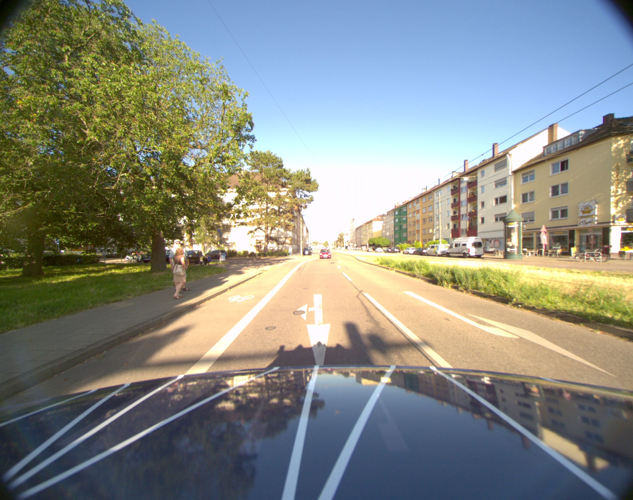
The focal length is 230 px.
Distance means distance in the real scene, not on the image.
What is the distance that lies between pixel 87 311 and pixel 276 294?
5.04 m

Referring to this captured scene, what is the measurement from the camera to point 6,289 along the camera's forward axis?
30.1ft

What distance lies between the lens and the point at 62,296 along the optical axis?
24.4ft

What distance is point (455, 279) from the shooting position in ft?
25.1

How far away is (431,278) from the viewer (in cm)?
955

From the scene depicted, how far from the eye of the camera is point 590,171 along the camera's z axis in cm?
2460

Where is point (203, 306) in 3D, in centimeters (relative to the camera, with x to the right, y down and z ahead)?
(-342, 171, 683)

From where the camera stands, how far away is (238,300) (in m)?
7.50

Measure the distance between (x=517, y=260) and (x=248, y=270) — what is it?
84.9 feet

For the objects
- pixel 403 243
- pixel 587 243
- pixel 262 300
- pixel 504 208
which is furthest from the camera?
pixel 403 243

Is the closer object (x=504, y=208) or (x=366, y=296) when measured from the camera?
(x=366, y=296)

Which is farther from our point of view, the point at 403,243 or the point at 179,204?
the point at 403,243

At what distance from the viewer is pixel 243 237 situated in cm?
5249

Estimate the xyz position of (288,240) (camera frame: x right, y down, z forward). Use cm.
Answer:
(-645, -203, 5215)

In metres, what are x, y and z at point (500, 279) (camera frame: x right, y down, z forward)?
(5.48, 0.87, 6.70)

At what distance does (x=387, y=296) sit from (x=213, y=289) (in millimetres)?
6631

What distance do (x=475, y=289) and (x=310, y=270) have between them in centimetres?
1108

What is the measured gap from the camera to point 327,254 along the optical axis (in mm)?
32293

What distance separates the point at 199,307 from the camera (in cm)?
661

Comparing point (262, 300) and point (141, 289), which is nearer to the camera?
point (262, 300)

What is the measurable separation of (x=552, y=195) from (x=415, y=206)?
38618mm

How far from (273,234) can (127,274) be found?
39.1 meters

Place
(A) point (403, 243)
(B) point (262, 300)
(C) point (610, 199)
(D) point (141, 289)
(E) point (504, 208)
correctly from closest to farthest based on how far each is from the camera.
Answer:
(B) point (262, 300), (D) point (141, 289), (C) point (610, 199), (E) point (504, 208), (A) point (403, 243)
